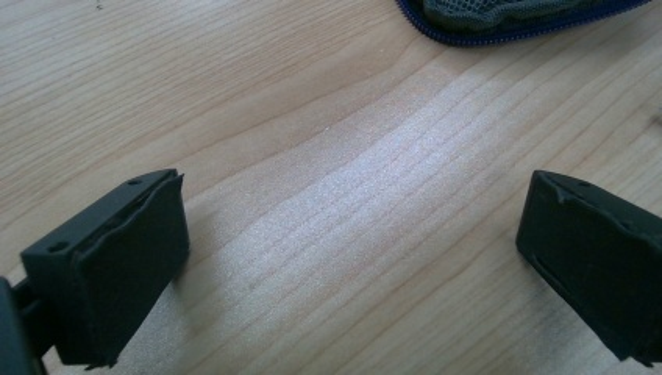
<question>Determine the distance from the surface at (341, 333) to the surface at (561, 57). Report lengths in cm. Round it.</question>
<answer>12 cm.</answer>
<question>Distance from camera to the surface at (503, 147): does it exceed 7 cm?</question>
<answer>Yep.</answer>
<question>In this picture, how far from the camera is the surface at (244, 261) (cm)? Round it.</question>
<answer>10 cm.</answer>
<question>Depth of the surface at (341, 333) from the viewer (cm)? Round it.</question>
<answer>9 cm.</answer>
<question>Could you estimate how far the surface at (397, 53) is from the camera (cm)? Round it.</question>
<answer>12 cm.</answer>
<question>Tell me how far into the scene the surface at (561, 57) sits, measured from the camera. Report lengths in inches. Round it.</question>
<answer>5 in.</answer>
